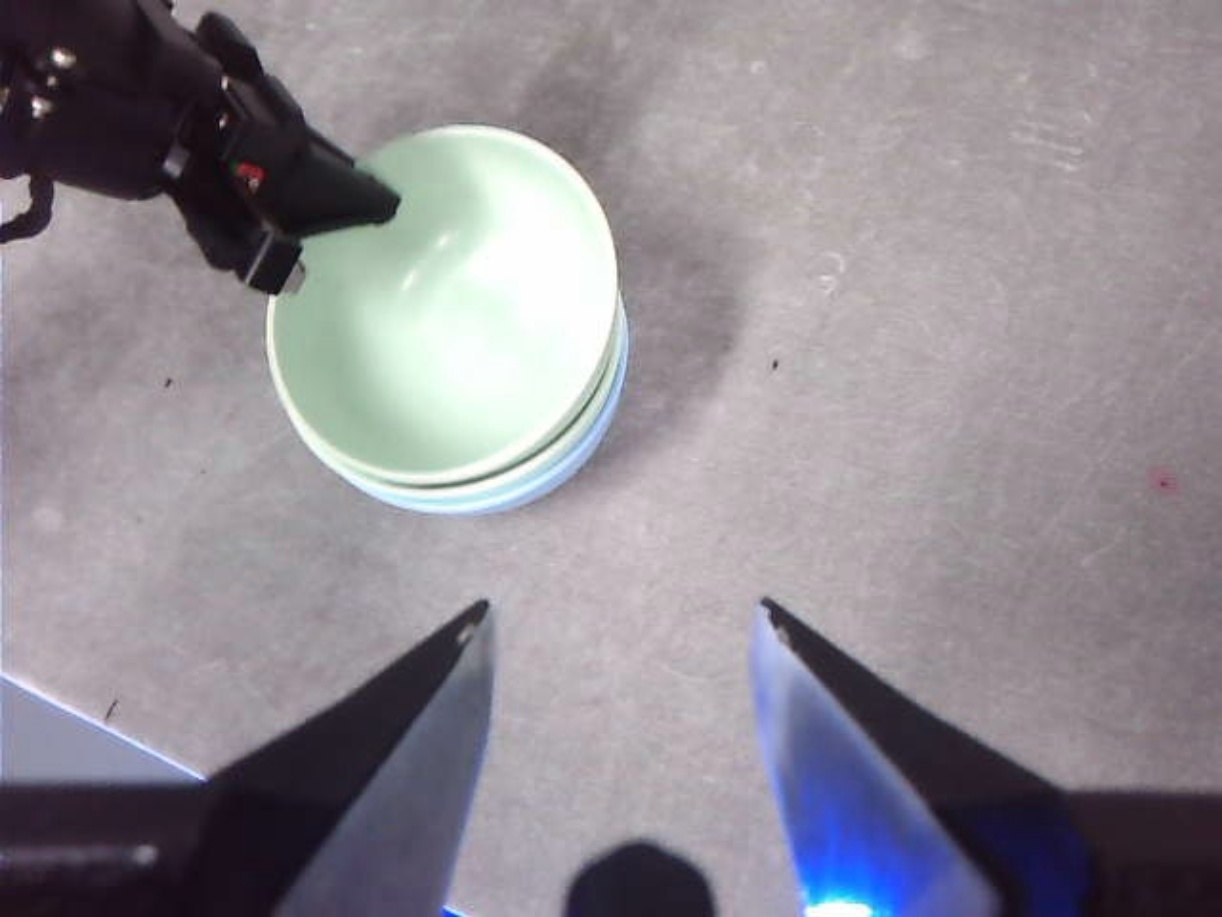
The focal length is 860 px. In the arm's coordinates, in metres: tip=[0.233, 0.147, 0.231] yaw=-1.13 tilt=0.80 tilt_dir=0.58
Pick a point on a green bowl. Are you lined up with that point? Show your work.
Green bowl: pixel (440, 344)
Spot straight below the gripper: (700, 753)
Error right in the picture: about -0.104 m
Error up in the picture: about 0.163 m
Picture right, in the arm's axes = (cos(yaw), sin(yaw)) = (cos(-1.13), sin(-1.13)) = (0.427, -0.904)
Picture up, in the arm's axes = (-sin(yaw), cos(yaw)) = (0.904, 0.427)
Move = error right * picture right + error up * picture up = -0.104 * (0.427, -0.904) + 0.163 * (0.904, 0.427) = (0.103, 0.164) m
Target = tip + move = (0.233, 0.147) + (0.103, 0.164) = (0.336, 0.311) m
Length of the move = sqrt(0.103^2 + 0.164^2) = 0.194 m
Lined up (within 0.02 m)? 0.194 >= 0.02, so no
